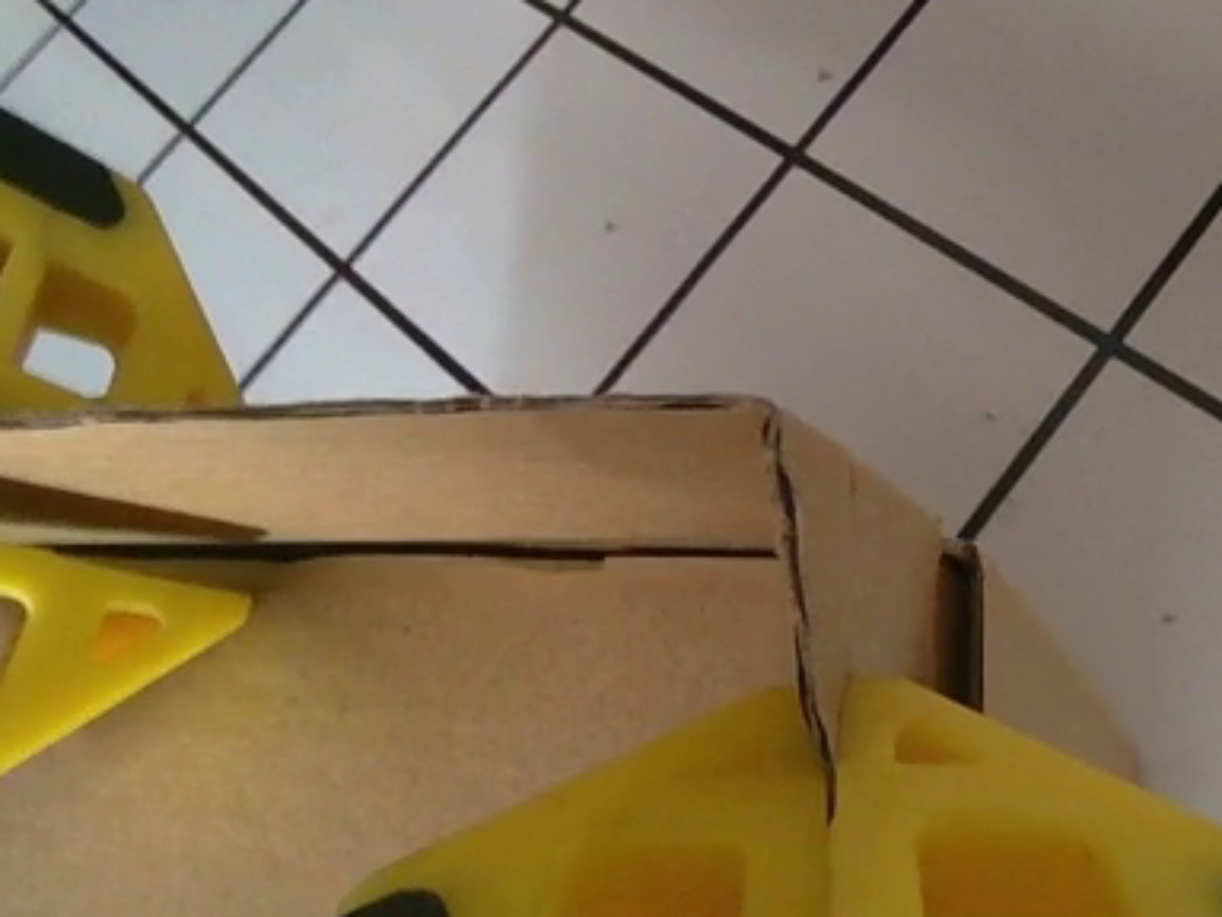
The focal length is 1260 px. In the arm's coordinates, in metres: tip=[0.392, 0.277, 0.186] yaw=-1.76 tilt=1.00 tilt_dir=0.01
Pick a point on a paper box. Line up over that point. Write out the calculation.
Paper box: pixel (418, 695)
Spot straight below the gripper: (1093, 899)
Offset right in the picture ≈ -0.048 m
Offset up in the picture ≈ 0.012 m
Picture right, in the arm's axes = (cos(yaw), sin(yaw)) = (cos(-1.76), sin(-1.76)) = (-0.188, -0.982)
Picture up, in the arm's axes = (-sin(yaw), cos(yaw)) = (0.982, -0.188)
Move = offset right · picture right + offset up · picture up = -0.048 · (-0.188, -0.982) + 0.012 · (0.982, -0.188) = (0.021, 0.045) m
Goal = tip + move = (0.392, 0.277) + (0.021, 0.045) = (0.413, 0.322) m
Length of the move = √(0.021² + 0.045²) = 0.050 m
Lined up to begin with (within 0.02 m)? 0.050 ≥ 0.02, so no
